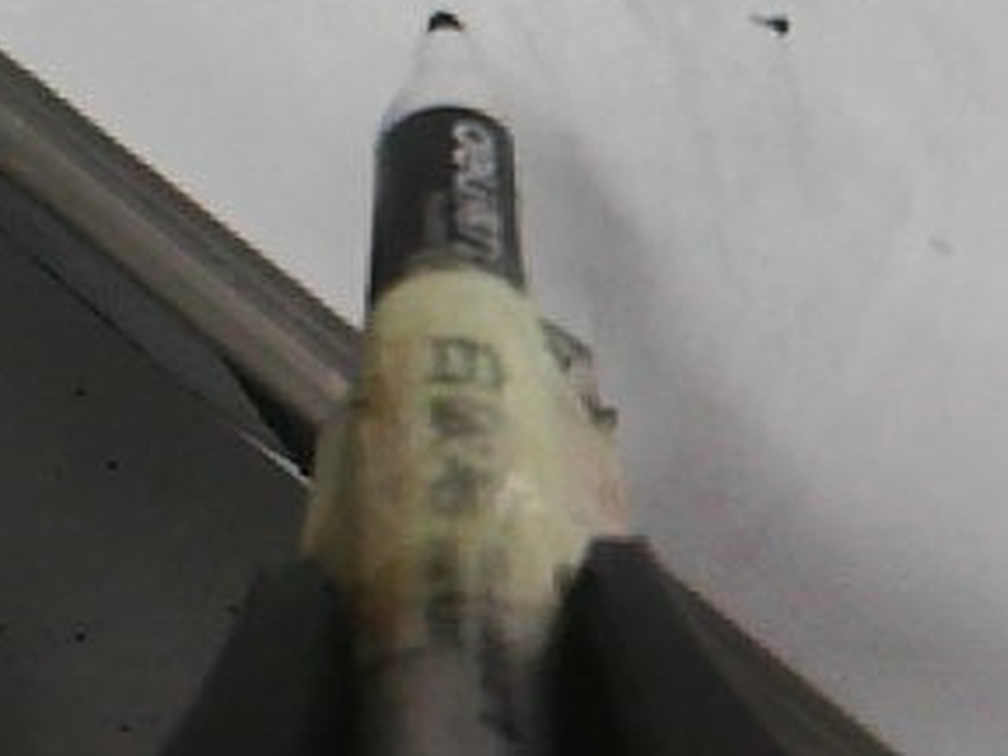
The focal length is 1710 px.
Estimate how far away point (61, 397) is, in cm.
121.2
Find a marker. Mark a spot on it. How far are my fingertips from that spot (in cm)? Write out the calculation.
Where the fingertips would meet: pixel (454, 684), depth ≈ 11.7 cm
Marker: pixel (467, 474), depth ≈ 11.8 cm
Ahead = object depth − fingertip depth = 11.8 − 11.7 = 0.1 cm
Right of the fingertips ≈ 0.1 cm
Down from the fingertips ≈ -1.4 cm
Straight-line distance = √(ahead² + right² + down²) = √(0.1² + 0.1² + (-1.4)²) = 1.4 cm
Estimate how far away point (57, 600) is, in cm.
114.7
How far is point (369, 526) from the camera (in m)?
0.116
